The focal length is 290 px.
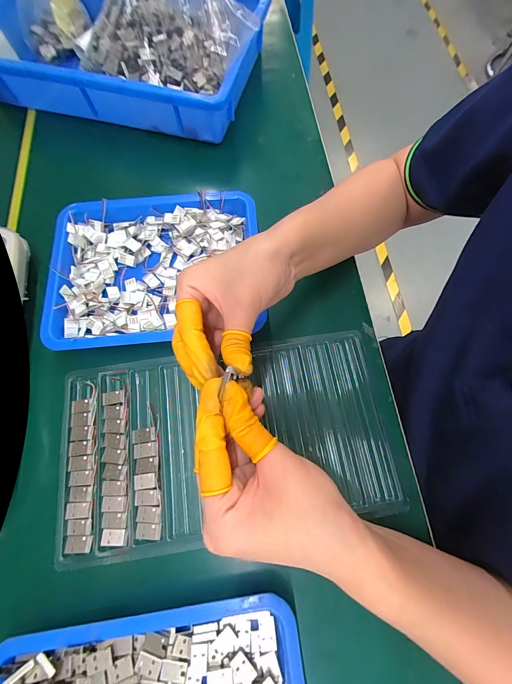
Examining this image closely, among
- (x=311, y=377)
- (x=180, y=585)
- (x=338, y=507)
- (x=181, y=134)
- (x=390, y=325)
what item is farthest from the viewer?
(x=390, y=325)

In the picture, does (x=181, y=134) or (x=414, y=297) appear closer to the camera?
(x=181, y=134)

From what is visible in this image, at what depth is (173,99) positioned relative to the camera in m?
0.334

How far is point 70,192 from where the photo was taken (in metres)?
0.450

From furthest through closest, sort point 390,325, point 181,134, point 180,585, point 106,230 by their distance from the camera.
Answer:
point 390,325 > point 181,134 > point 106,230 > point 180,585

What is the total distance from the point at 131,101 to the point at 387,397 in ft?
1.461

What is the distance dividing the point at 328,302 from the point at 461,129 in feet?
0.575

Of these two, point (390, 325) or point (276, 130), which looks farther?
point (390, 325)

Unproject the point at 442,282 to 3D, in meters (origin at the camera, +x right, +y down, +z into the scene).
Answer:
(0.700, -0.222, 1.104)

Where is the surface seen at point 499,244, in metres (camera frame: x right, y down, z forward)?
(0.165, -0.066, 0.199)

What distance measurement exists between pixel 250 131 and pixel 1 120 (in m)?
0.374

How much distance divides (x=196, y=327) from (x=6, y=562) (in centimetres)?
25.1

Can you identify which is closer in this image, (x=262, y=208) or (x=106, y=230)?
(x=106, y=230)

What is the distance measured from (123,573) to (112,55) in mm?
576

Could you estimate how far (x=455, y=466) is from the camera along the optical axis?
22.8cm

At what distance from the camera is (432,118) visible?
1.792 metres

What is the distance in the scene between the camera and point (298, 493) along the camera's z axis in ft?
0.515

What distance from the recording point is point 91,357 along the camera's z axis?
298 mm

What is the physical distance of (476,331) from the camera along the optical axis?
215 millimetres

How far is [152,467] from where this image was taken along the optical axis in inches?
10.03

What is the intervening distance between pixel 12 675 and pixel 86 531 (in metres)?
0.084

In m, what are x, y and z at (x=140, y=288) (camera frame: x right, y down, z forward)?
(-0.123, -0.057, 0.313)

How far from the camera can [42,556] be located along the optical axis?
23.9 cm
